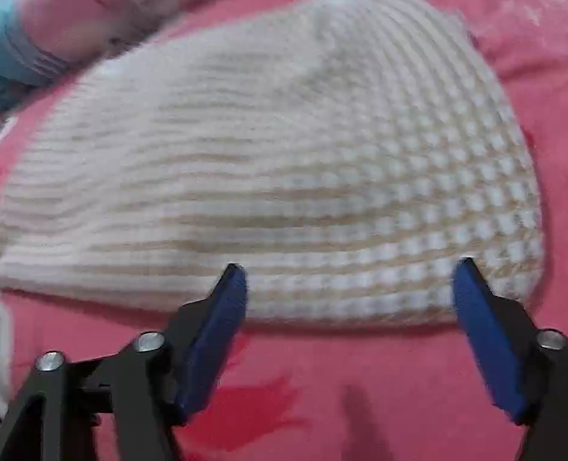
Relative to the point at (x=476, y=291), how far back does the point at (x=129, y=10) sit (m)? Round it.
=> about 0.52 m
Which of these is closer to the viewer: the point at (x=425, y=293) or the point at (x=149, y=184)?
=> the point at (x=425, y=293)
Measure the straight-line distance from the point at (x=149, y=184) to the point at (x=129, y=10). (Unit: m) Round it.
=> about 0.59 m
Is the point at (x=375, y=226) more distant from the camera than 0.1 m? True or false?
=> true
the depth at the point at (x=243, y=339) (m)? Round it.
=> about 0.19 m
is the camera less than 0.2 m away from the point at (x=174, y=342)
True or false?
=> true
